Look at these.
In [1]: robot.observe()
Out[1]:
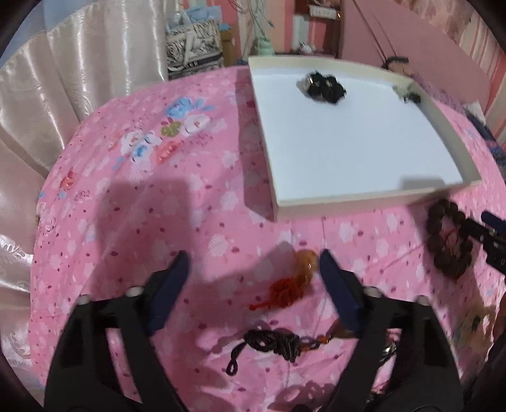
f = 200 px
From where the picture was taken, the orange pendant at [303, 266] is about 13.7 cm away.
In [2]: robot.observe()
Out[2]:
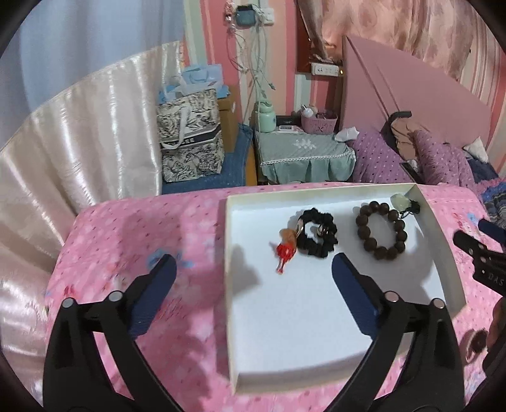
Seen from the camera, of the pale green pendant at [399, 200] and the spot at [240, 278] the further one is the pale green pendant at [399, 200].
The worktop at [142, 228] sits 26.6 cm from the camera.
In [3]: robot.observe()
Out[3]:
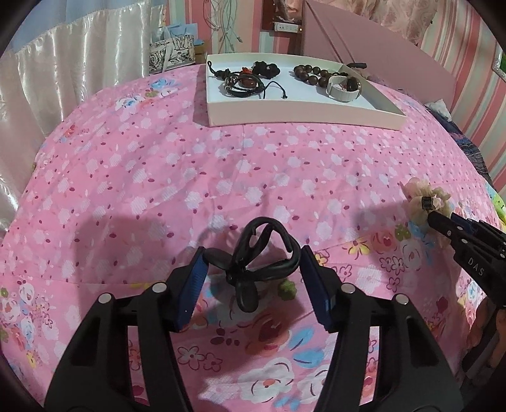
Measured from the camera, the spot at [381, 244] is 14.5 cm away.
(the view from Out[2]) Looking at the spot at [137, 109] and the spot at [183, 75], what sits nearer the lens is the spot at [137, 109].
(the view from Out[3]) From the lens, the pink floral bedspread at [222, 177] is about 17.7 cm away.
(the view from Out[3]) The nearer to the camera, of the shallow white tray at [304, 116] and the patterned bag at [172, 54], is the shallow white tray.
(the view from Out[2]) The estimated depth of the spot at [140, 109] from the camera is 39.6 cm.
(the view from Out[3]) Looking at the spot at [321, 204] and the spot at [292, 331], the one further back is the spot at [321, 204].
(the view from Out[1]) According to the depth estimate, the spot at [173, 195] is 16.0 cm from the camera.
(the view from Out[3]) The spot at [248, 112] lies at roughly 21.3 cm from the camera.
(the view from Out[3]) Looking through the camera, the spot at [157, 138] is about 20.3 cm away.
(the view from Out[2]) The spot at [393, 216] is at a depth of 24.2 cm.
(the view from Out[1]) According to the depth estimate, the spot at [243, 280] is 13.5 cm from the camera.
